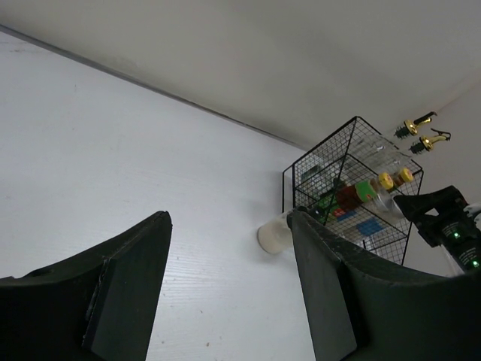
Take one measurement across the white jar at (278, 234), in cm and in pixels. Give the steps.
Actual size ≈ 6.4 cm
Opposite edges: (271, 219), (286, 249)
Apparent size = √((286 - 271)² + (249 - 219)²) = 34 px
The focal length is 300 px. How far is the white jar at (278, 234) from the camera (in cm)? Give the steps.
Distance = focal length × actual size / apparent size = 300 × 6.4 / 34 = 56.5 cm
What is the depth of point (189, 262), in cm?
48.0
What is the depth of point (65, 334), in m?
0.063
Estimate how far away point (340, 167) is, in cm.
62.4
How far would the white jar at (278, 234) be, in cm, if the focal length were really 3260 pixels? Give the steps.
Distance = focal length × actual size / apparent size = 3260 × 6.4 / 34 = 613.6 cm
